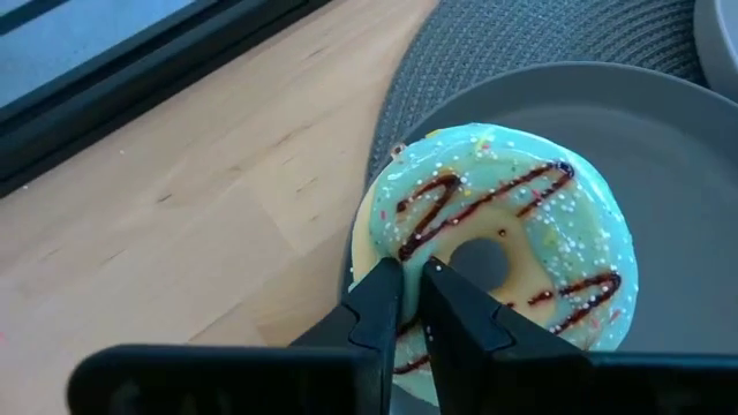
Input: The white-green donut located at (520,231) from the spot at pixel (72,108), distance?
Output: The distance is about 17.7 centimetres.
Input: The white-green donut located at (520,231) and the spot at pixel (7,247): which is further from the camera?
Output: That's the spot at pixel (7,247).
Input: The spot at pixel (36,25) is how far from the camera?
Output: Approximately 16.5 centimetres.
Input: Length of the straight line joining the spot at pixel (36,98) and the spot at pixel (7,247)?
Output: Somewhere around 6.0 centimetres.
Input: From this vantage point, how far off is the spot at pixel (488,145)?
Output: The camera is 10.1 centimetres from the spot at pixel (488,145).
Input: camera to the spot at pixel (232,87) distance pls
Output: That's 16.5 centimetres.
